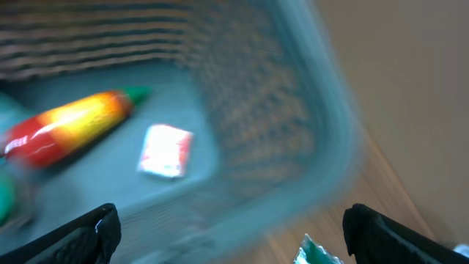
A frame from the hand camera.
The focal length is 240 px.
teleop here, will the package at (x=166, y=143) fit between the pads at 3 centimeters open?
Answer:
No.
Which is farther from the spot the photo was taken from, the package at (x=166, y=143) or the basket at (x=230, y=57)?
Answer:
The package, I'd say.
